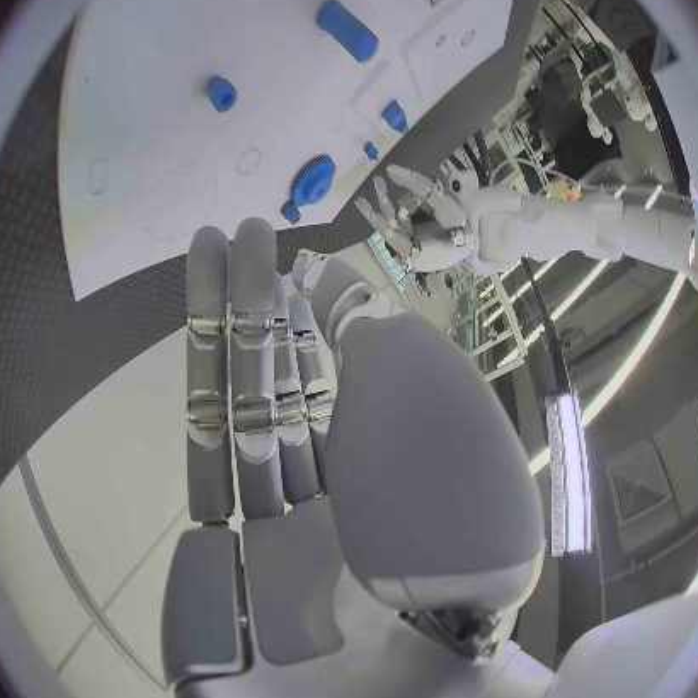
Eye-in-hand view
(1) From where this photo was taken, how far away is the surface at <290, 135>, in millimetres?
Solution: 165 mm
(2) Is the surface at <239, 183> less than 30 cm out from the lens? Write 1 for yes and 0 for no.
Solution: 1
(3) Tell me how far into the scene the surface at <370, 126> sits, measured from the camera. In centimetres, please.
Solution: 22.3 cm
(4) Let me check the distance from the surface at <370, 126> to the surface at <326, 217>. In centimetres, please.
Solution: 16.1 cm
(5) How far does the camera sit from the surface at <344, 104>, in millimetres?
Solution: 169 mm
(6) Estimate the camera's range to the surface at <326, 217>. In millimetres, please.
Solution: 368 mm
